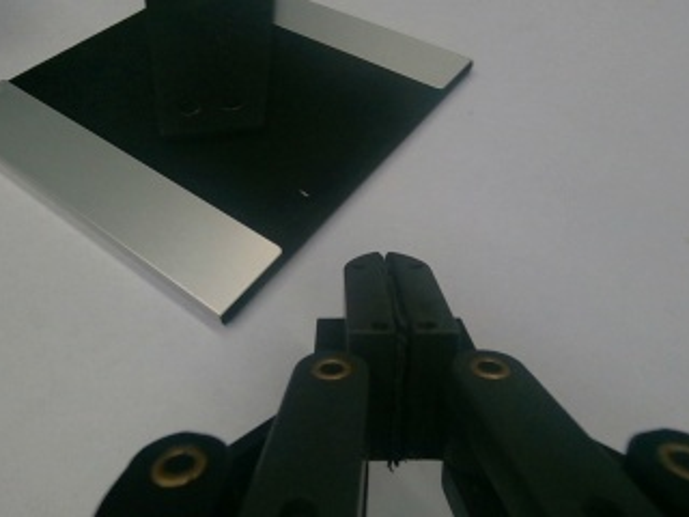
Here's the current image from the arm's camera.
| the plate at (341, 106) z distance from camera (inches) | 7.7 |
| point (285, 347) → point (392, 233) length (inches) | 2.1 |
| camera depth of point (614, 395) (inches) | 5.0 |
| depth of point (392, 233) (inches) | 6.3 |
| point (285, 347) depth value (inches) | 5.3 |
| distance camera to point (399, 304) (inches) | 3.3 |
